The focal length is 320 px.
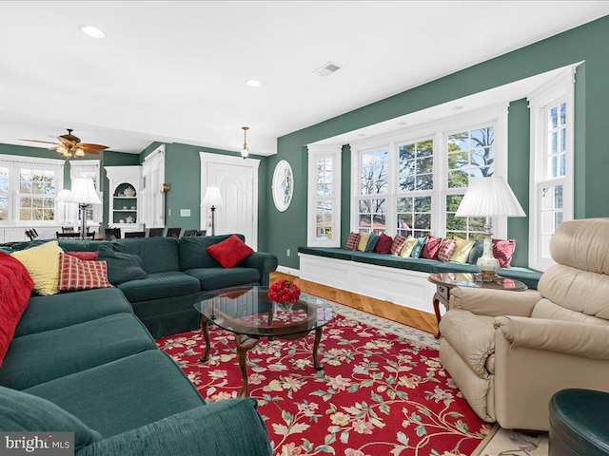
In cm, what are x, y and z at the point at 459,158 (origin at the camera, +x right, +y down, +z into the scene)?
(201, -91, 413)

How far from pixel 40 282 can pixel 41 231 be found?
6591 millimetres

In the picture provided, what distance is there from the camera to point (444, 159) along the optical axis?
4.25 metres

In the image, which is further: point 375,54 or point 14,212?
point 14,212

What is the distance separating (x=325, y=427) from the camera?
5.49 ft

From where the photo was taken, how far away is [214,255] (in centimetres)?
380

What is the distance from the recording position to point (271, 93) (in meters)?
4.25

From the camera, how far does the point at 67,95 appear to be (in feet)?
14.3

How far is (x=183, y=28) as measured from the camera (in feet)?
9.16

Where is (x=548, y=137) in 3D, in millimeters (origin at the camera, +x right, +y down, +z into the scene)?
(2515, -936, 3271)

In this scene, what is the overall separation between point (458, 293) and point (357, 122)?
3283 millimetres

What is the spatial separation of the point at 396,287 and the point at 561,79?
2.68m

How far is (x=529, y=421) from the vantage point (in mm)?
1572

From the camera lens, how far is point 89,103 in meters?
4.55

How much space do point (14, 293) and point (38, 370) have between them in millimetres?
752

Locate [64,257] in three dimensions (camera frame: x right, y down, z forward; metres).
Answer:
(-1.96, 0.24, 2.59)

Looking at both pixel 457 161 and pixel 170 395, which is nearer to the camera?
pixel 170 395

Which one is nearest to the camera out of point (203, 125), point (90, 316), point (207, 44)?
point (90, 316)

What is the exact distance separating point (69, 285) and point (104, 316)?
773mm

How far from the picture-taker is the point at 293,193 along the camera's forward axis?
20.2 ft

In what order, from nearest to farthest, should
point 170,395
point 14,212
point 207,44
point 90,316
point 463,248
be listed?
point 170,395, point 90,316, point 207,44, point 463,248, point 14,212

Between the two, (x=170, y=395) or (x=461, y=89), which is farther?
(x=461, y=89)

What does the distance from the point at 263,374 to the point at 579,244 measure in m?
2.20
